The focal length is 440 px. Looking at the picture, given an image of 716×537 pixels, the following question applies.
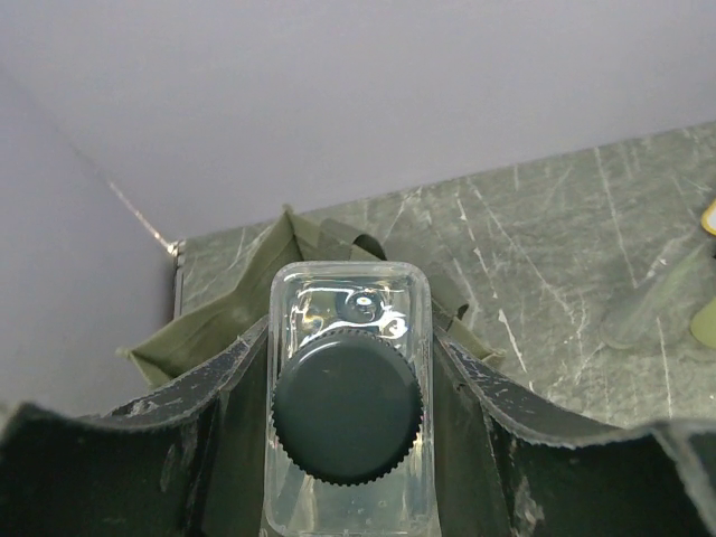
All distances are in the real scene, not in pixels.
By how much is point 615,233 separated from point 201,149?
659 mm

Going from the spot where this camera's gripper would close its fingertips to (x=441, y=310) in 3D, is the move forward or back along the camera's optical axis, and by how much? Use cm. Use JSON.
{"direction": "forward", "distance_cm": 20.7}

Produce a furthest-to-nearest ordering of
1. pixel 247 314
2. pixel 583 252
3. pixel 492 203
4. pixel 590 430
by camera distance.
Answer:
pixel 492 203, pixel 583 252, pixel 247 314, pixel 590 430

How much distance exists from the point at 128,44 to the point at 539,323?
64.6 cm

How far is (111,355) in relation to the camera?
0.579 meters

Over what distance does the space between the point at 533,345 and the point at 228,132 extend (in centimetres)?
53.5

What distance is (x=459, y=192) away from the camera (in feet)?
2.567

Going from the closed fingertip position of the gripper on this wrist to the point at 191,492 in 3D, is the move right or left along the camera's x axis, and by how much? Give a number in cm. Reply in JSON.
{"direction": "left", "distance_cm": 2.5}

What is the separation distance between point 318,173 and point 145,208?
29.8cm

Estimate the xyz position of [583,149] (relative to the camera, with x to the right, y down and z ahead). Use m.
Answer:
(0.414, -0.223, 0.795)

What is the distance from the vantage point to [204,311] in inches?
15.22

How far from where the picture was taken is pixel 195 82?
562mm

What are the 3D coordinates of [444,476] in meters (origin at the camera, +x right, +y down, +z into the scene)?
(0.020, 0.047, 0.100)

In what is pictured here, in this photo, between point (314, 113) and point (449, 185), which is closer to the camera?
point (314, 113)

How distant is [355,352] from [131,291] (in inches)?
25.69

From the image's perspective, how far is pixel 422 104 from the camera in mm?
652

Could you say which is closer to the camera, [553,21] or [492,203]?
[553,21]

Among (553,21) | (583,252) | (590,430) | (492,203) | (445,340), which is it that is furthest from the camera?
(492,203)

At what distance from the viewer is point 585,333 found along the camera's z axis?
0.618 metres

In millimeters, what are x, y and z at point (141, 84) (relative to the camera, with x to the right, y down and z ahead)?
(-273, -237, 551)

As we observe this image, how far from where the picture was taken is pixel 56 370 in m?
0.476

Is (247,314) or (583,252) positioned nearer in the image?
(247,314)

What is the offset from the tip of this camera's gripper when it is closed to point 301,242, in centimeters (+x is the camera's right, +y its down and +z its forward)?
(-5.8, -4.9, 29.8)

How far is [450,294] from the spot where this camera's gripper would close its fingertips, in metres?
0.220

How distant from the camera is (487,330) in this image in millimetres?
642

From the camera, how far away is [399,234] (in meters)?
0.754

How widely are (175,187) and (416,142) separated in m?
0.400
